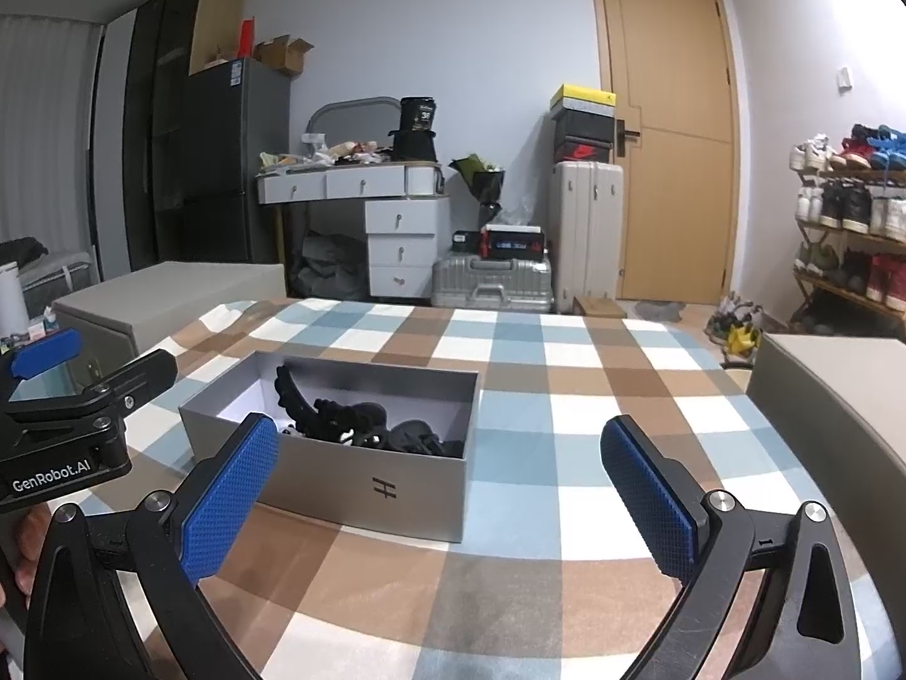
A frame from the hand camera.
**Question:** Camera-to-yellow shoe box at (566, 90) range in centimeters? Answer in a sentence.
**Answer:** It's about 147.1 centimetres away.

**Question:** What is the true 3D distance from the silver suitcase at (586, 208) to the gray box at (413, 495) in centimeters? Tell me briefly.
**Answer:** Looks like 156.1 centimetres.

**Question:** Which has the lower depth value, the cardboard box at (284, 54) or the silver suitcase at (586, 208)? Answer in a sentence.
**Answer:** I'd say the silver suitcase.

